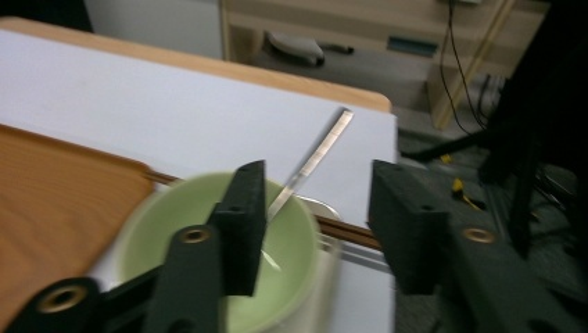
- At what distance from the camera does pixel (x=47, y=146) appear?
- It's roughly 32.0 cm from the lens.
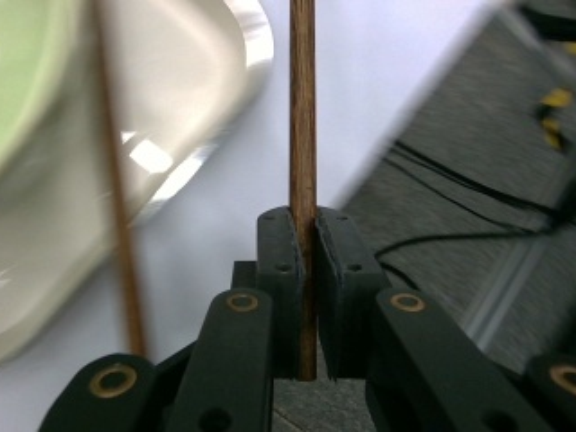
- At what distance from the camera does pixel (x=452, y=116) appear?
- It's roughly 94.6 cm from the lens.
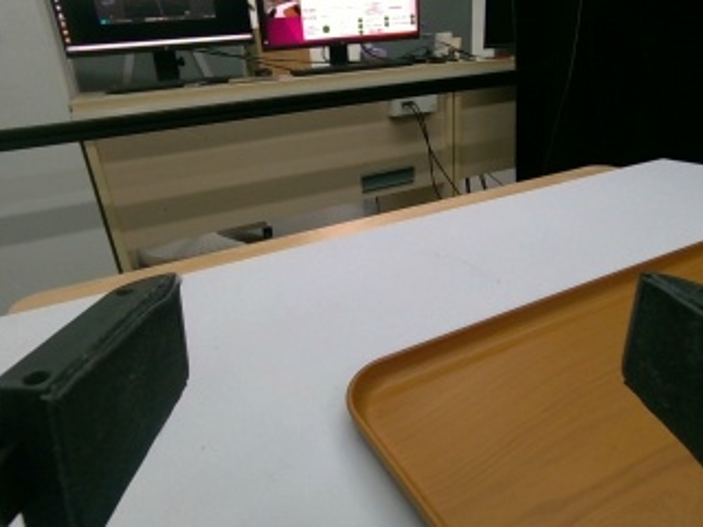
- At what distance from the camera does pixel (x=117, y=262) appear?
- It's roughly 133.4 cm from the lens.
